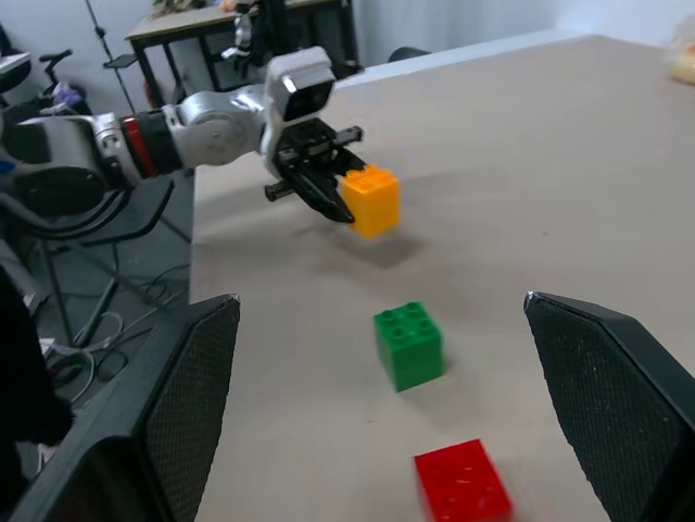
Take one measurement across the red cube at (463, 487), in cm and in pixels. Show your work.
Actual size ≈ 3.0 cm
Endpoints: (423, 499), (498, 478)
Size in the image = sqrt((498 - 423)^2 + (499 - 478)^2) = 78 px
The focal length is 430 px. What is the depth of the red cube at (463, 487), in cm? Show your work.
Depth = focal length * actual size / size in the image = 430 * 3.0 / 78 = 16.5 cm
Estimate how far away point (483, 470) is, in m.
0.170
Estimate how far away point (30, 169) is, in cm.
32.2
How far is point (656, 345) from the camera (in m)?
0.070
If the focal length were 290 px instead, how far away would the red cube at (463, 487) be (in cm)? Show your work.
Depth = focal length * actual size / size in the image = 290 * 3.0 / 78 = 11.2 cm
